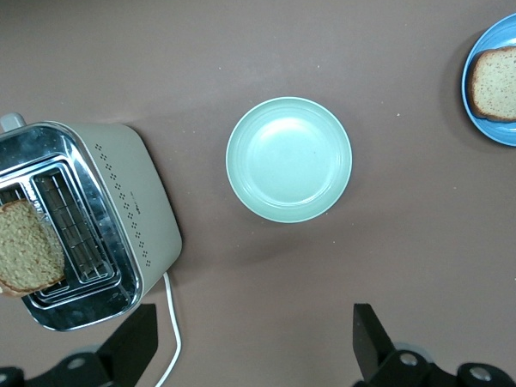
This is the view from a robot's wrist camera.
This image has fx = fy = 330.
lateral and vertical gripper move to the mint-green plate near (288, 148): Right: 2.8 cm, up: 8.7 cm.
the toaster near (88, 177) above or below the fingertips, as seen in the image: Above.
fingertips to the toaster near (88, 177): Left: 20.5 cm, up: 5.2 cm, forward: 21.7 cm.
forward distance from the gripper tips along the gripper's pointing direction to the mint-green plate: 38.5 cm.
